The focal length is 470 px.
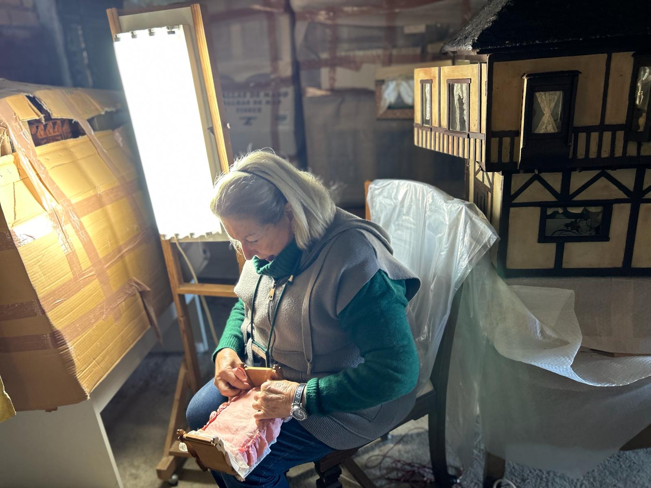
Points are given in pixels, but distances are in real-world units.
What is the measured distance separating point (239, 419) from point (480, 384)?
70 cm

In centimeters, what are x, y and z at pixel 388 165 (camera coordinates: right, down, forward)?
(27, -34, 202)

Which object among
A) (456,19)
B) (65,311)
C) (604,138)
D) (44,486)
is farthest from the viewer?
(456,19)

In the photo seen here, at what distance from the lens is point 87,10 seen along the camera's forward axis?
197 cm

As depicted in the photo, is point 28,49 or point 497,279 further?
point 28,49

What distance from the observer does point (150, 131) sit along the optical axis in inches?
52.9

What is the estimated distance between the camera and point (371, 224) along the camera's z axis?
114 cm

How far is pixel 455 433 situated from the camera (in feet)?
4.67

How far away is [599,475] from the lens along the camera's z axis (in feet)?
4.76

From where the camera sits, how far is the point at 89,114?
1.58m

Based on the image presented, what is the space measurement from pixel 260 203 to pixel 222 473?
26.0 inches

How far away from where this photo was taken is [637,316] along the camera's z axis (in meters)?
1.19

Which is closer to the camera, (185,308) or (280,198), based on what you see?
(280,198)

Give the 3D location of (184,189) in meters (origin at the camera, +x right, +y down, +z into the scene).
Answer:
(-0.42, -0.16, 1.40)

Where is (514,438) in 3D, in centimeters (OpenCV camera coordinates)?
(54, 56, 133)

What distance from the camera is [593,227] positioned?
114 centimetres

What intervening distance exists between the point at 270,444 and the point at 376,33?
156 centimetres

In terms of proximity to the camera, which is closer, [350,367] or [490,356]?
[350,367]

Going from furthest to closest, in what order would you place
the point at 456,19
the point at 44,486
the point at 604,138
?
the point at 456,19 → the point at 44,486 → the point at 604,138

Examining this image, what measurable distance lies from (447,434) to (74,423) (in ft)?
3.75

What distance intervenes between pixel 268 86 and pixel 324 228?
1.15m

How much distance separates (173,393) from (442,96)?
159 cm

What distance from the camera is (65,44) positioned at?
1930 mm
